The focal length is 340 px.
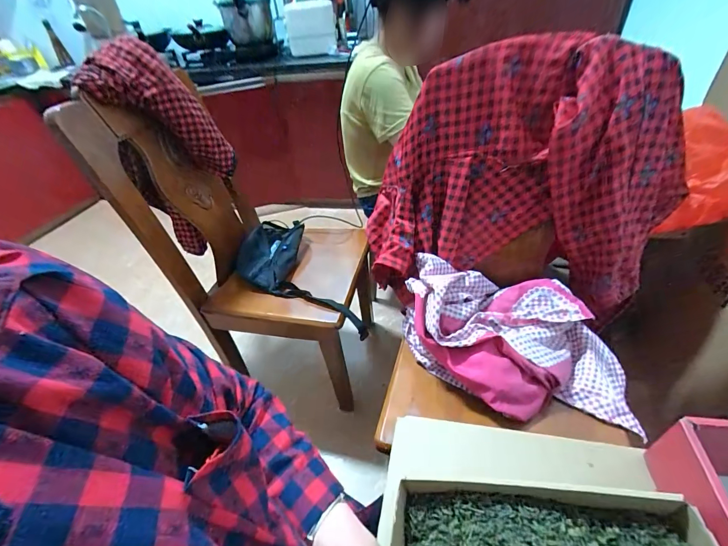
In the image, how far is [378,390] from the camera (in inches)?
45.89

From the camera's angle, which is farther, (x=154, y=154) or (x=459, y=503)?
(x=154, y=154)

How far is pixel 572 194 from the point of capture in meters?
0.618

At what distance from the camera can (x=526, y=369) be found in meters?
0.598

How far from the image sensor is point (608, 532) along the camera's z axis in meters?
0.329

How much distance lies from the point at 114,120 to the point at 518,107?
81.9 centimetres

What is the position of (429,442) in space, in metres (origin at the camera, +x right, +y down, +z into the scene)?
(0.094, 0.242, 0.480)

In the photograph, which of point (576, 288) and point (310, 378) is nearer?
point (576, 288)

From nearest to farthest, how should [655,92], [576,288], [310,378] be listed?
[655,92] < [576,288] < [310,378]

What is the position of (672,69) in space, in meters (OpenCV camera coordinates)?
(0.486, -0.321, 0.529)

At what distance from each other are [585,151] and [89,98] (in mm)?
950

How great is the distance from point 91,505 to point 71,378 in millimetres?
62

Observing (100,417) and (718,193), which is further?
(718,193)

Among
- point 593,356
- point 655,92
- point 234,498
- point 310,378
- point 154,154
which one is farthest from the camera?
point 310,378

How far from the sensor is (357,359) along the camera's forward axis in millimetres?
1378

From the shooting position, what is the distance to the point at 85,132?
0.691 m

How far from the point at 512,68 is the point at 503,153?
0.460 feet

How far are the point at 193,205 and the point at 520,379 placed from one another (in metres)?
0.893

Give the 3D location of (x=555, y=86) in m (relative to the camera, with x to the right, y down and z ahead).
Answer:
(0.331, -0.321, 0.579)

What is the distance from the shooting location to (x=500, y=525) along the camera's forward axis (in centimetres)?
33.4

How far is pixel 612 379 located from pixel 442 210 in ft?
1.505

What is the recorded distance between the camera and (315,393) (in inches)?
46.92

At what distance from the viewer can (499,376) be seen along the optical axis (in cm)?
59.9
